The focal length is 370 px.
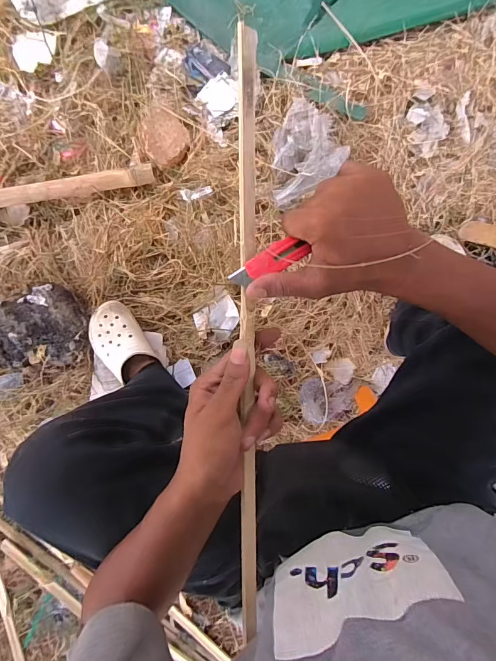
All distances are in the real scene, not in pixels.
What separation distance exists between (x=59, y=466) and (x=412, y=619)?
1.068ft

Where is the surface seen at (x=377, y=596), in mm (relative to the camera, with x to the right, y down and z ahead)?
(100, 207, 287)

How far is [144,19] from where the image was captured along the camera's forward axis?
0.810m

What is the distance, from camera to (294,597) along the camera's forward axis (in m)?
0.321

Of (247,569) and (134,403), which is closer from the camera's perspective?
(247,569)

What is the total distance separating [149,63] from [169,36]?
0.247 feet

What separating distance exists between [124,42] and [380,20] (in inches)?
21.55

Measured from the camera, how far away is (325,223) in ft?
0.914

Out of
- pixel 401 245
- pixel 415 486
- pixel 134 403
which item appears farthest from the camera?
pixel 134 403

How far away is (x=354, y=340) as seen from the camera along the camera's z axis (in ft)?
2.646

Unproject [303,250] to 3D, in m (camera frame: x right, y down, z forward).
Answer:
(0.045, -0.065, 0.302)

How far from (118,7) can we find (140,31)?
0.060m

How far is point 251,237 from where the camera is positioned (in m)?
0.308

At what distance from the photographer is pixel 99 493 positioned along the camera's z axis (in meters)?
0.390

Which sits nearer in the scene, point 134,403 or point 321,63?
point 134,403

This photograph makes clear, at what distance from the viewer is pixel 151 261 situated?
812mm

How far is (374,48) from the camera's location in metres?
0.779

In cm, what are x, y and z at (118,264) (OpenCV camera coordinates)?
(-28.0, -14.4, 80.5)

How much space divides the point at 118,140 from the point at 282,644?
0.894 m

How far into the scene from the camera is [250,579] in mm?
335

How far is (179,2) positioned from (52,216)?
55.3 cm

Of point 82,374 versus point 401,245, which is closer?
point 401,245

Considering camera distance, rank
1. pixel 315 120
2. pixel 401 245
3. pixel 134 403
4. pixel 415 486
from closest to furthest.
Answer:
1. pixel 401 245
2. pixel 415 486
3. pixel 134 403
4. pixel 315 120
